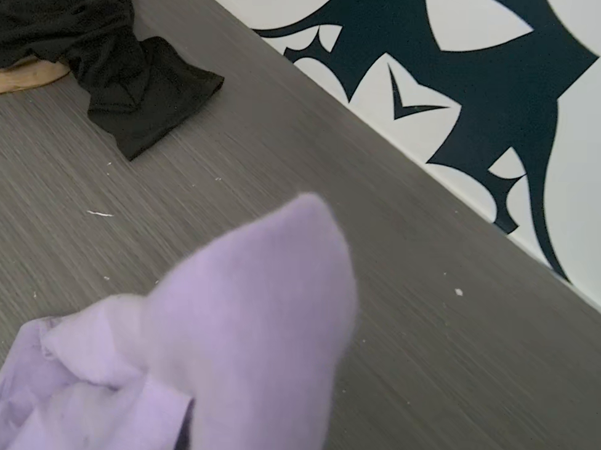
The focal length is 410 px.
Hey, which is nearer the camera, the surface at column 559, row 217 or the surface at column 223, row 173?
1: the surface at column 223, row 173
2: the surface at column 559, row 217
1
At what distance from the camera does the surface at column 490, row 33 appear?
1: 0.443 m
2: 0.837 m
1
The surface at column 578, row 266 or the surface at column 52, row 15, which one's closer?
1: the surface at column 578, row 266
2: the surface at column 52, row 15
2
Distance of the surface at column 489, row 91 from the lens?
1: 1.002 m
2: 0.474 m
2
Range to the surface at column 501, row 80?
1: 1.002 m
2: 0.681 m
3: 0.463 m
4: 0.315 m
3
